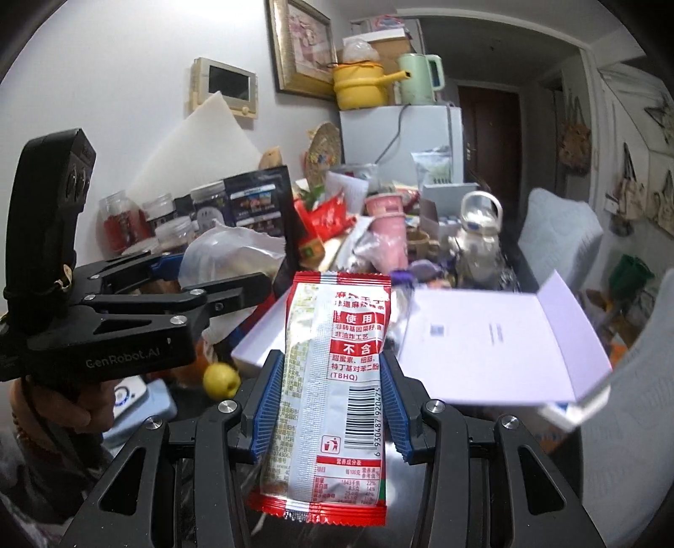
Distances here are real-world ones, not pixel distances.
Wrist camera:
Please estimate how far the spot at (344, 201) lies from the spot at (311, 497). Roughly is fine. approx 23 in
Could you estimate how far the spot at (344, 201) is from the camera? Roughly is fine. The camera is 23 in from the spot at (344, 201).
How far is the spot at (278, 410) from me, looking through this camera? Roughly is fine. It's roughly 4 in from the lens.
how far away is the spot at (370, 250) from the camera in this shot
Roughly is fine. The camera is 18 in from the spot at (370, 250).
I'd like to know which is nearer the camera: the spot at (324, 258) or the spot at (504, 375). I'd say the spot at (504, 375).
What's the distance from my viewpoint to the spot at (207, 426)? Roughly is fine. Roughly 3 in.
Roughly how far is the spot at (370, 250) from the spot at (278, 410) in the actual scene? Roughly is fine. I get 15 in.
